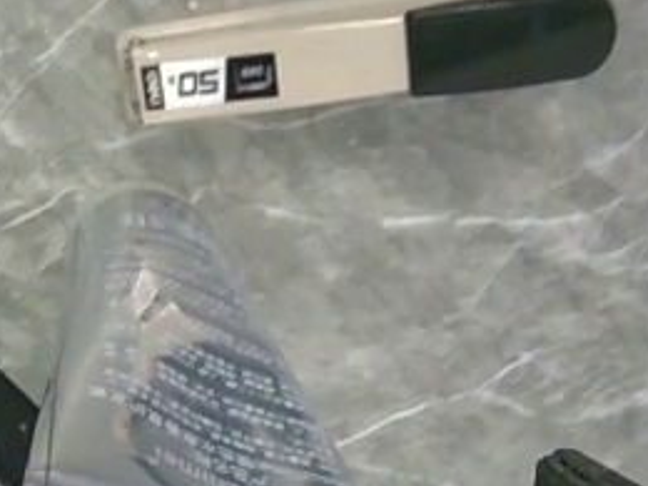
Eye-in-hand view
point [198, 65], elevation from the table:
3.7 cm
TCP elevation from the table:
20.2 cm
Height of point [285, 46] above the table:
4.3 cm
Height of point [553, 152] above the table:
0.0 cm
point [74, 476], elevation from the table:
18.3 cm
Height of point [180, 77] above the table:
3.6 cm
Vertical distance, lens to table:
33.2 cm
